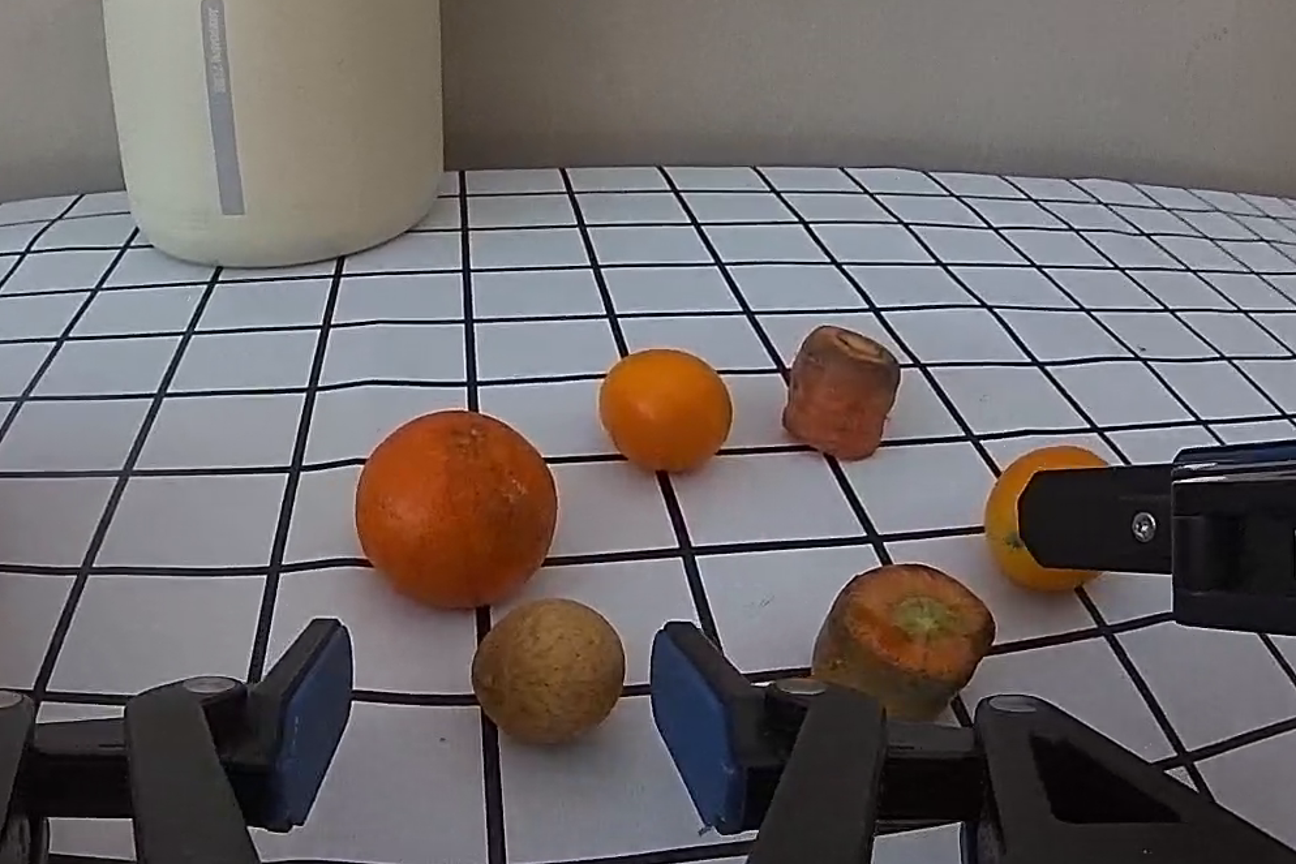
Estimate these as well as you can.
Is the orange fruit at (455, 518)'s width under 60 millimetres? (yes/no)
Yes.
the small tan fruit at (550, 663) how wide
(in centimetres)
Approx. 2.7 centimetres.
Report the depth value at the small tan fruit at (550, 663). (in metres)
Approx. 0.164 metres.
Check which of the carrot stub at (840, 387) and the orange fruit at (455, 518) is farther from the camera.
The carrot stub.
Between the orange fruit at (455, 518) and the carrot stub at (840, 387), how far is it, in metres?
Approx. 0.113 metres.
